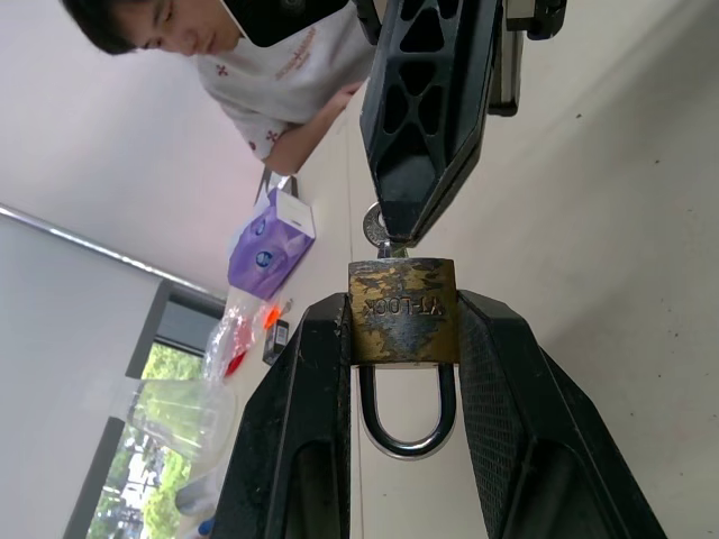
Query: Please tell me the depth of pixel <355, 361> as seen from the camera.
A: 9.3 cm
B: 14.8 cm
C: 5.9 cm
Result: A: 9.3 cm
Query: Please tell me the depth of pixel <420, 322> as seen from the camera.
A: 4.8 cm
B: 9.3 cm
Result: B: 9.3 cm
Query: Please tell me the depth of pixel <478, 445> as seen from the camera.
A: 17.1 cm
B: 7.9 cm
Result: B: 7.9 cm
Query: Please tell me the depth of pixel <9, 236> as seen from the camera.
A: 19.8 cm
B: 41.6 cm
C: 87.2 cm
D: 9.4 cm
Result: C: 87.2 cm
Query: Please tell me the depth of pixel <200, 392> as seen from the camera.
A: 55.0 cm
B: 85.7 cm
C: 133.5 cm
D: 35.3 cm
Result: A: 55.0 cm
